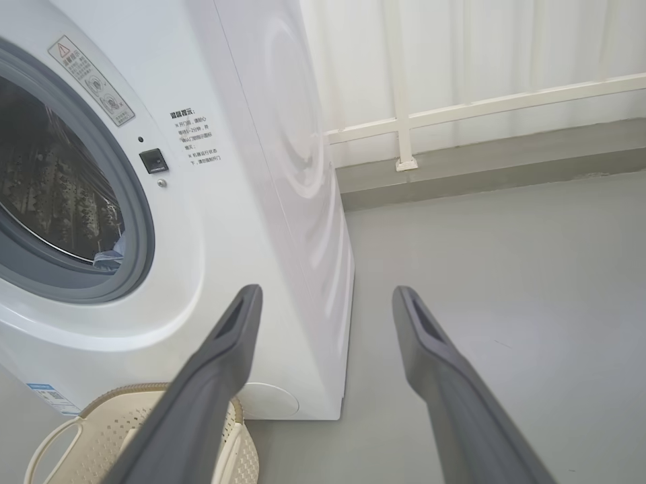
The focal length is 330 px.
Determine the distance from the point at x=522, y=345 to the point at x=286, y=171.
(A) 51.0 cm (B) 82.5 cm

A

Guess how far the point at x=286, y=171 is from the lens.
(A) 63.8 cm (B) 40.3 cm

B

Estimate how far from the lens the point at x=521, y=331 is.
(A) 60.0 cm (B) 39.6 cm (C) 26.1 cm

A

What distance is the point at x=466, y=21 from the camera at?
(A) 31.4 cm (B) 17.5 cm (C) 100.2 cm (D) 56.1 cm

C

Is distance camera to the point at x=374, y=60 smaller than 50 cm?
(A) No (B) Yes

A

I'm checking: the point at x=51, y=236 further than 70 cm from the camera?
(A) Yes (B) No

B

